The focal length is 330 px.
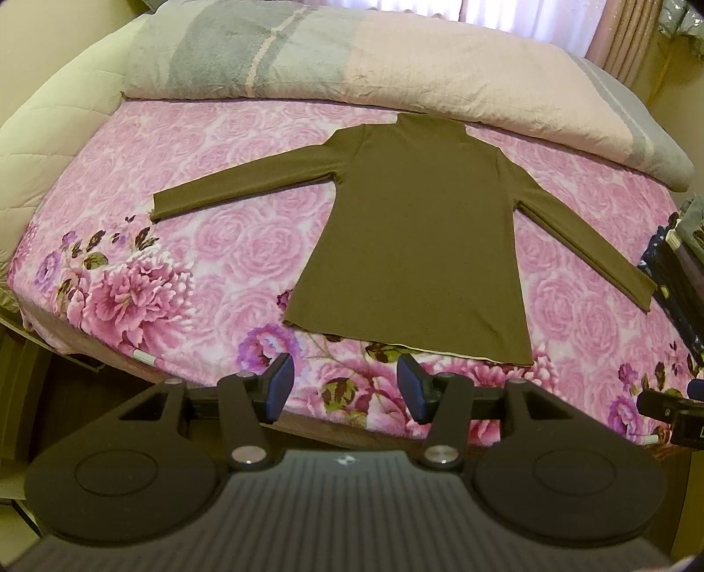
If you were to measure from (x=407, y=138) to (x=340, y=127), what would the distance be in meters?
0.166

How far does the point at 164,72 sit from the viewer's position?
2.577 feet

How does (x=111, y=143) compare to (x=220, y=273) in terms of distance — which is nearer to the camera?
(x=220, y=273)

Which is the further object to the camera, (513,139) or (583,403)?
(513,139)

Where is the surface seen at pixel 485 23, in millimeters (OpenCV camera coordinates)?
(798, -1460, 1291)

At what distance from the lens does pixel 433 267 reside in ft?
1.763

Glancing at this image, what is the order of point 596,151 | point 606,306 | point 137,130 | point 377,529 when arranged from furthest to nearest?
1. point 137,130
2. point 596,151
3. point 606,306
4. point 377,529

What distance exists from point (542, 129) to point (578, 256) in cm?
37.8

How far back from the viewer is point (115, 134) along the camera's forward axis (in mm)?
793

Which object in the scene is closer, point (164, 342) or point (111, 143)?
point (164, 342)

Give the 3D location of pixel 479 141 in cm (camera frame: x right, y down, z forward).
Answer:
(33.0, -34.4, 70.2)

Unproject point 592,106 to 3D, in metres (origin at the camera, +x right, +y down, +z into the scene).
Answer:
(0.759, -0.539, 0.677)

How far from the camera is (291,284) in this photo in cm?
53.2

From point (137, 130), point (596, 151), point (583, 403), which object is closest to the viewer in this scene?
point (583, 403)

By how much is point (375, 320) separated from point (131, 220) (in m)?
0.569

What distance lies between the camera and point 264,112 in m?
0.788

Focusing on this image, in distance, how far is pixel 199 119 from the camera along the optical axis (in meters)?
0.791

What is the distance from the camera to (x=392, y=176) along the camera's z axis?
25.31 inches

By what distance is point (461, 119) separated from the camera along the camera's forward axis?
29.09 inches

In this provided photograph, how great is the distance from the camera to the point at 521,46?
0.856 meters

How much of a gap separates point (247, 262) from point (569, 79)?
3.775ft

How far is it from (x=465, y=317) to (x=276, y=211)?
1.283 ft

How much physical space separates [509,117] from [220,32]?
0.924 m
